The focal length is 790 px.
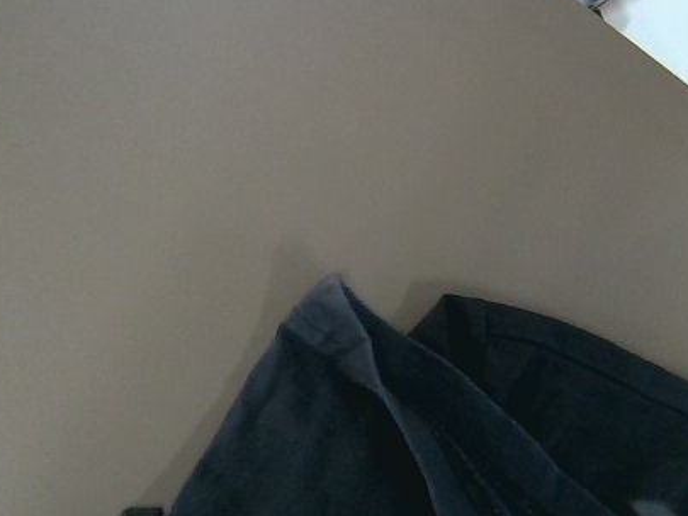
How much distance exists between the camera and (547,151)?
306mm

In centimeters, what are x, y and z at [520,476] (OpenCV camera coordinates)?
(5.9, 7.3, 26.9)

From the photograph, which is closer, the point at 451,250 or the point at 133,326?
the point at 133,326

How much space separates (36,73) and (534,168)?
181 millimetres

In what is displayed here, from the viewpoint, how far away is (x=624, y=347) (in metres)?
0.30

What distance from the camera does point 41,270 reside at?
0.24m

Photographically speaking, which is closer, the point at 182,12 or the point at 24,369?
the point at 24,369

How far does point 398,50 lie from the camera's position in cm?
29.2

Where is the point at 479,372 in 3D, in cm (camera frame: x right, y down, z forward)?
(4.8, 4.0, 28.0)

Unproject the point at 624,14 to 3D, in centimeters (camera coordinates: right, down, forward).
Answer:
(14.5, -12.7, 40.9)

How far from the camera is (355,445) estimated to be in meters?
0.26

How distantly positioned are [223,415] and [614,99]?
0.20 meters

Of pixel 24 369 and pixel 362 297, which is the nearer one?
pixel 24 369

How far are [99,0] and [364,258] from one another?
0.12 m

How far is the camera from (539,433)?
0.929ft

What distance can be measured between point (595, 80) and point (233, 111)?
0.15m

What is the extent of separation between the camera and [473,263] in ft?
0.95

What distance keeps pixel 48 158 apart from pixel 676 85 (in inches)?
9.72

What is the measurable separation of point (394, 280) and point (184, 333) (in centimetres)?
7.6

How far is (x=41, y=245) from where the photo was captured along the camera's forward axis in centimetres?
24.0

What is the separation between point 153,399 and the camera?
0.24 metres
